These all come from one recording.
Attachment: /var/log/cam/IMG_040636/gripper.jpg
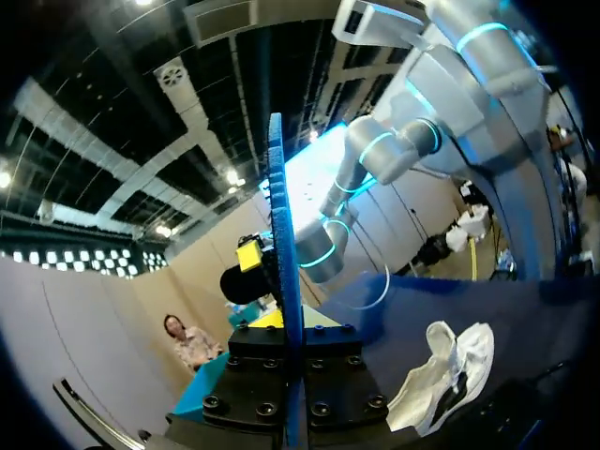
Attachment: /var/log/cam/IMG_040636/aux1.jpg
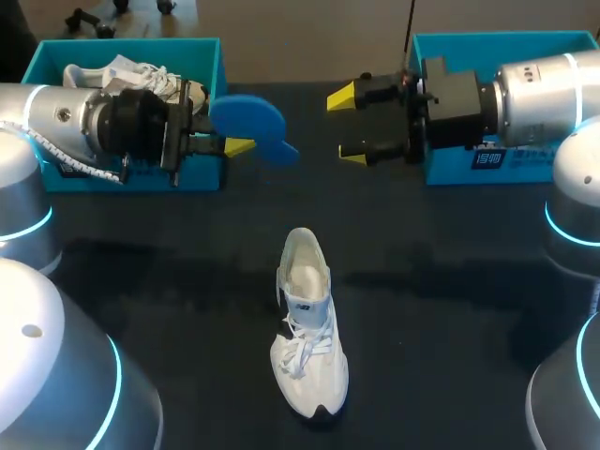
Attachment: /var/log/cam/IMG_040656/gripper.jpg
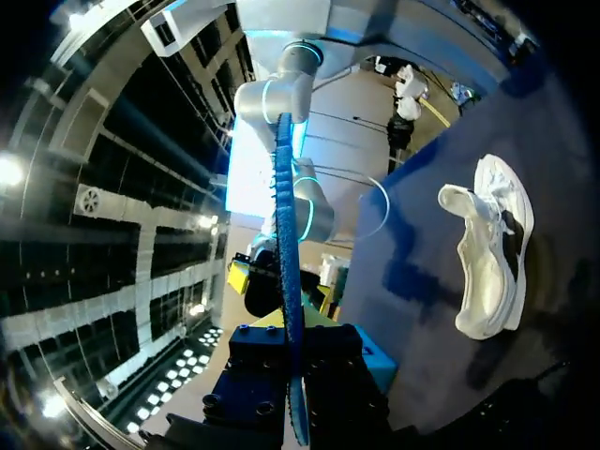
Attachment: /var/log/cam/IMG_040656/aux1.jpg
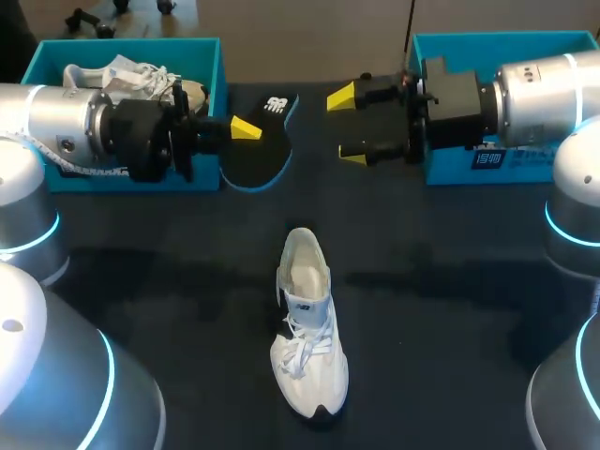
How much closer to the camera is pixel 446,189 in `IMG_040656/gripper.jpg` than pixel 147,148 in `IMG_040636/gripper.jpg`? 2.88 m
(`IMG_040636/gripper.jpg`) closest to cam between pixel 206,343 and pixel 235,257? Pixel 206,343
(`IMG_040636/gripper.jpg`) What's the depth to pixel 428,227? 2.25 m
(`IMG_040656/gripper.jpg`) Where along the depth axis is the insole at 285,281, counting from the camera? 0.08 m
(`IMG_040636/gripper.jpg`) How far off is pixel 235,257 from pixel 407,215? 2.27 m
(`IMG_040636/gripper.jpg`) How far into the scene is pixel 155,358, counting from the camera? 1.22 m
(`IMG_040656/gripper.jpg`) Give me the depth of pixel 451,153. 0.36 m
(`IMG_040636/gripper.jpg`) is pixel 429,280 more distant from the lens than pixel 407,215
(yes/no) No
